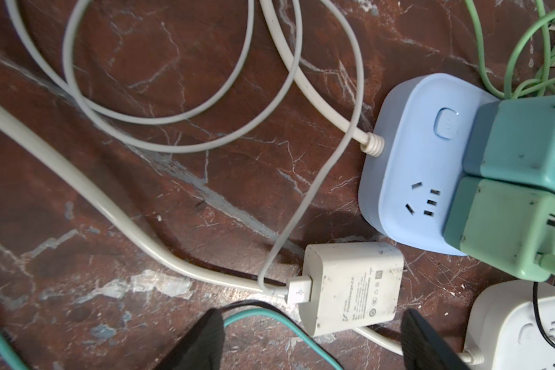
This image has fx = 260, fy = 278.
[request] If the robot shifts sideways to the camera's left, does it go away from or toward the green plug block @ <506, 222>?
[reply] Away from
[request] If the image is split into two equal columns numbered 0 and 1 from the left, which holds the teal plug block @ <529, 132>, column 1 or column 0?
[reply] Column 1
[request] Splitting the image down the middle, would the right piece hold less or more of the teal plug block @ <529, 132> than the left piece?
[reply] More
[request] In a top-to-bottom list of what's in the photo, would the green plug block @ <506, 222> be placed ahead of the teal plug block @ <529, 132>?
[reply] No
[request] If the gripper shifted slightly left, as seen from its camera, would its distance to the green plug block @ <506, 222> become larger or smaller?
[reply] Larger
